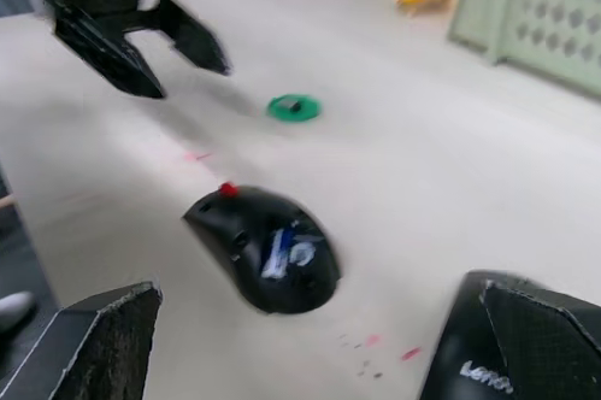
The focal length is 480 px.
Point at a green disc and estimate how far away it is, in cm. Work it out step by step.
Pixel: (288, 107)
Opposite edges: (267, 107), (319, 107)
Size in pixels = 319 - 267 = 52 px
True size ≈ 4.6 cm
Depth = focal length * true size / size in pixels = 480 * 4.6 / 52 = 42.5 cm
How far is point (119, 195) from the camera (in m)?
0.33
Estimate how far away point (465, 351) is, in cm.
20.3
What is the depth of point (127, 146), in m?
0.38
